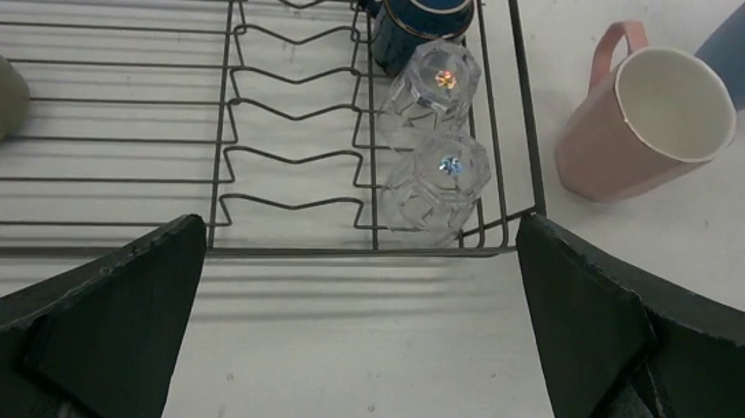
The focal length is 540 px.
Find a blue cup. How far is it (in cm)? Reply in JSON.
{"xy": [424, 3], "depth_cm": 34.2}
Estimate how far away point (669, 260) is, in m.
0.41
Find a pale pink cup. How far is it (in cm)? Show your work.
Pixel: (655, 119)
Opposite edges: (622, 198), (680, 52)
Apparent size = √((680 - 622)² + (198 - 52)²) = 157 px
Actual size ≈ 10.7 cm
Distance from the camera = focal length · actual size / apparent size = 540 · 10.7 / 157 = 36.8 cm
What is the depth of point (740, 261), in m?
0.42
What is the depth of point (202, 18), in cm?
43.5
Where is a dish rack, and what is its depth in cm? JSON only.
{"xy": [190, 48], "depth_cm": 42.3}
